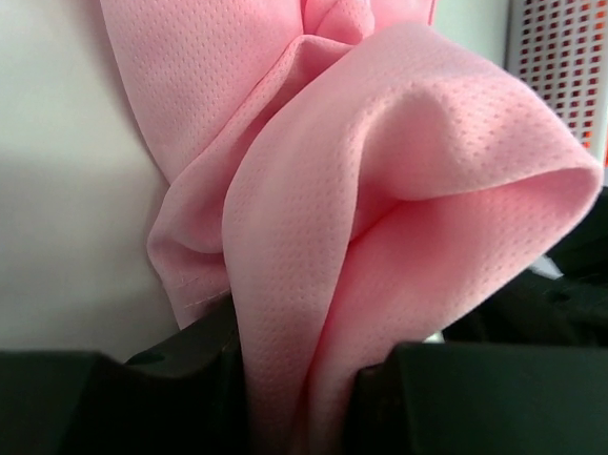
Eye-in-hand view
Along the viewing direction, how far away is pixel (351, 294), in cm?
7.9 cm

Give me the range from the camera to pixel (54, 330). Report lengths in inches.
3.6 in

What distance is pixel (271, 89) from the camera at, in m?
0.120 m

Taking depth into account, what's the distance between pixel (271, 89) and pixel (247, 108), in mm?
9 mm

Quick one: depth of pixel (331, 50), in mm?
123 mm

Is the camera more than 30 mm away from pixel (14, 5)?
yes

